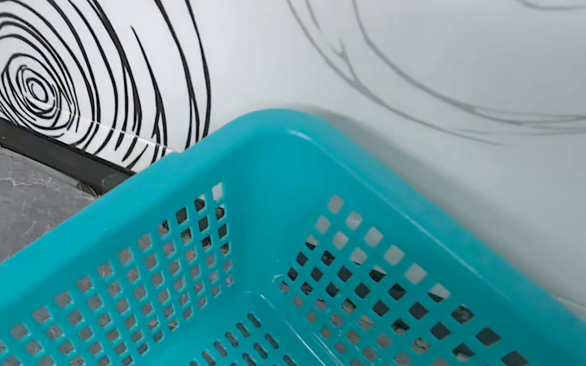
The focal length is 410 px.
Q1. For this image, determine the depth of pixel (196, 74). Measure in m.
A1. I'd estimate 0.27 m.

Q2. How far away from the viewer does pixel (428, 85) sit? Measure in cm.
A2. Roughly 24 cm from the viewpoint.

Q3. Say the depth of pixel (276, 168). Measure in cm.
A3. 21 cm, roughly.

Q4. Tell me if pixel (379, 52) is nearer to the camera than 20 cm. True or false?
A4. False

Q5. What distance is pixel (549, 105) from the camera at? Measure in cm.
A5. That's 23 cm.

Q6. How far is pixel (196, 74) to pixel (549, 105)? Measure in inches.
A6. approx 7 in

